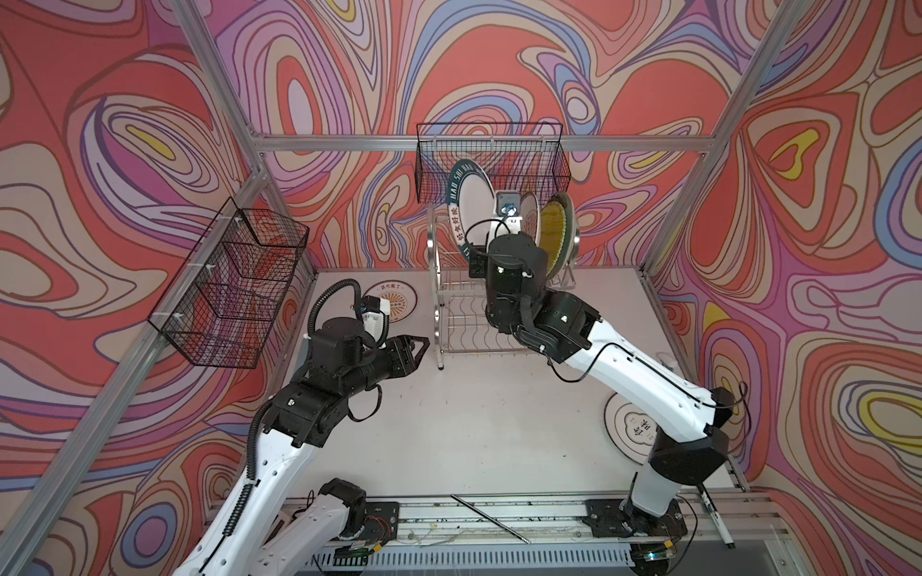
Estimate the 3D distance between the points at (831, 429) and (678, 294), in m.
0.527
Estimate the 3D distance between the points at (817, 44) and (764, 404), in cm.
72.6
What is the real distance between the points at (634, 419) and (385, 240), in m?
0.908
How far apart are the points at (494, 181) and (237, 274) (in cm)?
71.9
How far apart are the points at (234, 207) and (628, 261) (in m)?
1.213
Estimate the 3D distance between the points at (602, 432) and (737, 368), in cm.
36.2
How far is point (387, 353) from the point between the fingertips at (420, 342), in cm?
10.1
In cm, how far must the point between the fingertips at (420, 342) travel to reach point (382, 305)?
11.6
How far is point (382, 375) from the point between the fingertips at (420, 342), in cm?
12.4
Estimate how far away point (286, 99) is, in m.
0.843
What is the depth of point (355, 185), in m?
1.020
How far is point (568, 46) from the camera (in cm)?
78.4
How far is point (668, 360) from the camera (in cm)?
97.3
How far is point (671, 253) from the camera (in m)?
1.138
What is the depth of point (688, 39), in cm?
76.7
